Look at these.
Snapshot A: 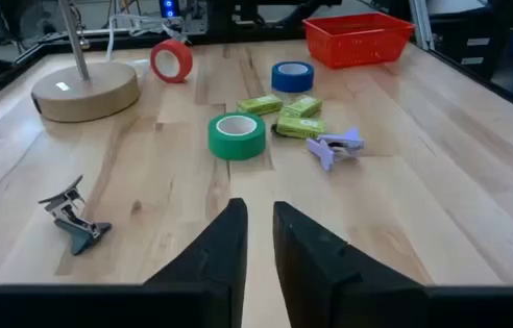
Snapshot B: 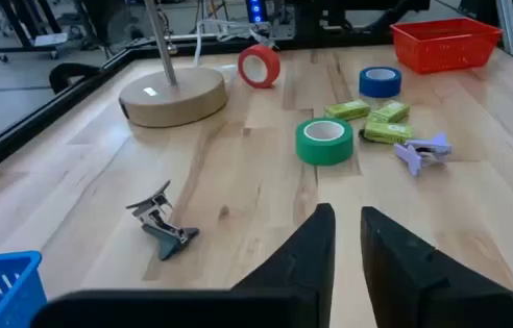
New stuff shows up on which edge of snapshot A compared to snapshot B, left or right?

right

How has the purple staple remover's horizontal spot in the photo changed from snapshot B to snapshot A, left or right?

left

